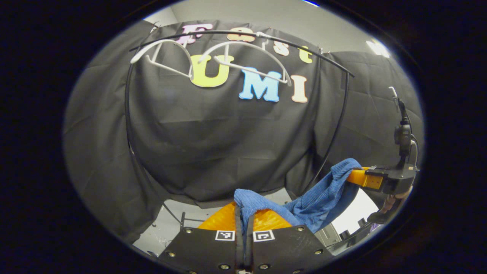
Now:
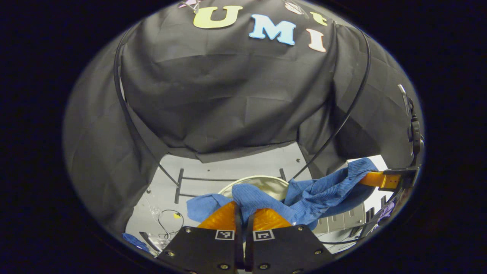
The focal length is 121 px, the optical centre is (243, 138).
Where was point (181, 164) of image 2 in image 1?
[182, 209]
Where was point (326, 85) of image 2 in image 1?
[308, 134]
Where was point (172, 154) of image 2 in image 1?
[173, 199]
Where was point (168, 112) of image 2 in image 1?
[171, 167]
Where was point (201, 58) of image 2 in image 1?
[199, 124]
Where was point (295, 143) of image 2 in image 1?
[283, 188]
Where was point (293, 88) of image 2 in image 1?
[277, 145]
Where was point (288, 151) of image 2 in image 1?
[277, 196]
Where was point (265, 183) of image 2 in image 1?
hidden
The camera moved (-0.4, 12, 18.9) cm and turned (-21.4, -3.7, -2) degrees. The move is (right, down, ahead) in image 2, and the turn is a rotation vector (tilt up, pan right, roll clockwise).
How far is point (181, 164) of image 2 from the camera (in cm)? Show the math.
In image 1: (182, 209)
Lens distortion: too large to triangulate
Estimated depth ≈ 98.2 cm
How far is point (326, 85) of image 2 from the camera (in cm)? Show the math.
In image 1: (308, 134)
Lens distortion: too large to triangulate
Estimated depth ≈ 72.0 cm
